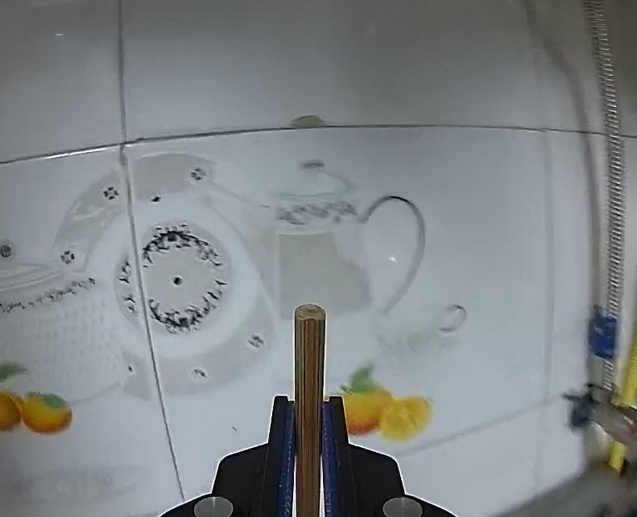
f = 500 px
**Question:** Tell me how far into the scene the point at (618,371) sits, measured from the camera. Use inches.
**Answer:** 18.1 inches.

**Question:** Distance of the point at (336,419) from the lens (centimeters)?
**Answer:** 10.8 centimeters.

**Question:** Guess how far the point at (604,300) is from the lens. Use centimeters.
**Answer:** 43.6 centimeters.

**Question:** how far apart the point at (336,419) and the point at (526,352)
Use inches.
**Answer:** 13.7 inches.

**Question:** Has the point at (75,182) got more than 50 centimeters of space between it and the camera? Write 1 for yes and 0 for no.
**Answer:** 0

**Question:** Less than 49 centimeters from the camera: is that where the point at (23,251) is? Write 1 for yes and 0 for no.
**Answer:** 1

